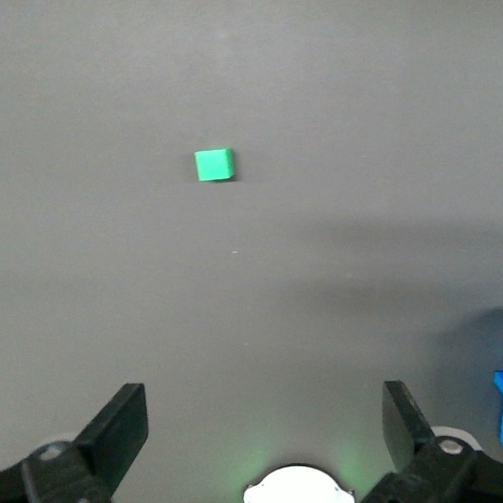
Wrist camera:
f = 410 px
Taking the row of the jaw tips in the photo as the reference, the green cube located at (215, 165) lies above it.
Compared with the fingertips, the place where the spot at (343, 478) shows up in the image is lower.
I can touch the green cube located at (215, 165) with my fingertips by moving 8 centimeters to the left, 14 centimeters up and 34 centimeters forward.
